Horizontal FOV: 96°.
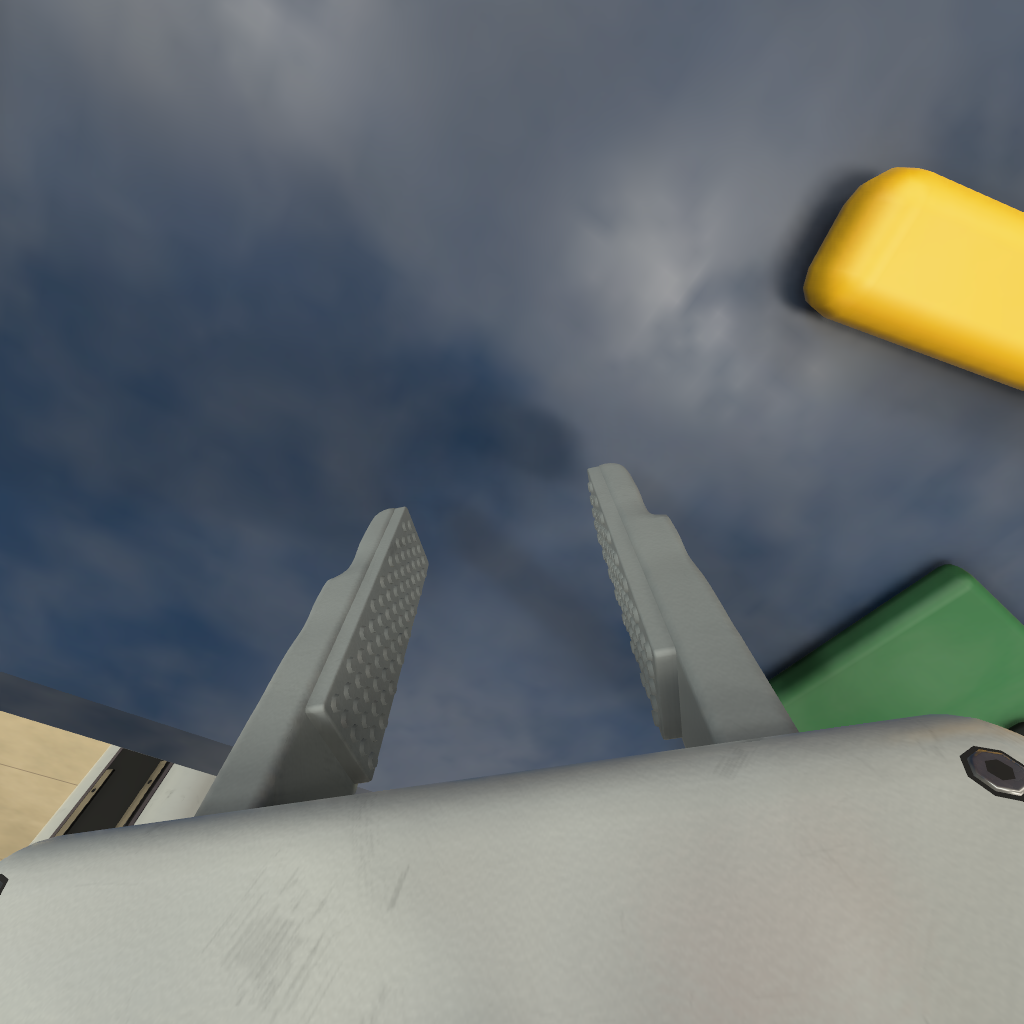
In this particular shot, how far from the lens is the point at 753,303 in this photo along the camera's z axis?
0.136 metres

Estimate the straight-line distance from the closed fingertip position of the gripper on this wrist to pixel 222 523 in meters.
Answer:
0.110

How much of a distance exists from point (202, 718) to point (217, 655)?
0.049m

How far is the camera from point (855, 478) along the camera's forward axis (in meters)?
0.164

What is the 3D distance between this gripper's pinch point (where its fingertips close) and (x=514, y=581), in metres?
0.051

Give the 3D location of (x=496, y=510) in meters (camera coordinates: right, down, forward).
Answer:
(-0.006, -0.001, 0.170)

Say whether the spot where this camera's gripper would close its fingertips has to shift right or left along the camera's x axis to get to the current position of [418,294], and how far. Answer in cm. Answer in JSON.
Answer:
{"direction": "left", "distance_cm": 2.5}

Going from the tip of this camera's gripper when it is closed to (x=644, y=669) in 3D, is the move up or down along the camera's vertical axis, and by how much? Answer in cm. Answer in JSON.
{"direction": "down", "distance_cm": 3.0}

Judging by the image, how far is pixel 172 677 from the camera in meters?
0.214

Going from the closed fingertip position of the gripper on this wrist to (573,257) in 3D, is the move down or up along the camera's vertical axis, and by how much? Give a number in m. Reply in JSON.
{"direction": "up", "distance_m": 0.070}

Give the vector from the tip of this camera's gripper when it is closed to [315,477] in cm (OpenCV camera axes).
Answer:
(-6.8, -1.0, 1.7)

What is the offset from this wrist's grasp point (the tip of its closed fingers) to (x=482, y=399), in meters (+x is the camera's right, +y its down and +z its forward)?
(-0.007, -0.034, 0.003)

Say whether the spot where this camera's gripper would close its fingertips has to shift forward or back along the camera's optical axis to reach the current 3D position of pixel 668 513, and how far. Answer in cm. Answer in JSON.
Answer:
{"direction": "forward", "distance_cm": 2.5}

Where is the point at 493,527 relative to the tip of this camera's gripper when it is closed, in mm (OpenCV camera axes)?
(-4, 8, 28)

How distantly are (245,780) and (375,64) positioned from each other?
152 mm

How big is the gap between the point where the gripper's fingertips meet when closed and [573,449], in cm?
3.3

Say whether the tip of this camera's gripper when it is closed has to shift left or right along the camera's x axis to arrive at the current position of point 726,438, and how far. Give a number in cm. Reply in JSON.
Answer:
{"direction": "right", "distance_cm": 7.6}

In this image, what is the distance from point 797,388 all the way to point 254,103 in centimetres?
17.1

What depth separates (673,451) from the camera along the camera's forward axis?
15.9 centimetres

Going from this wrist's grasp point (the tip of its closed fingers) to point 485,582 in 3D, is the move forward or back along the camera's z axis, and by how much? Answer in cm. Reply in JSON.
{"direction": "forward", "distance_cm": 4.1}
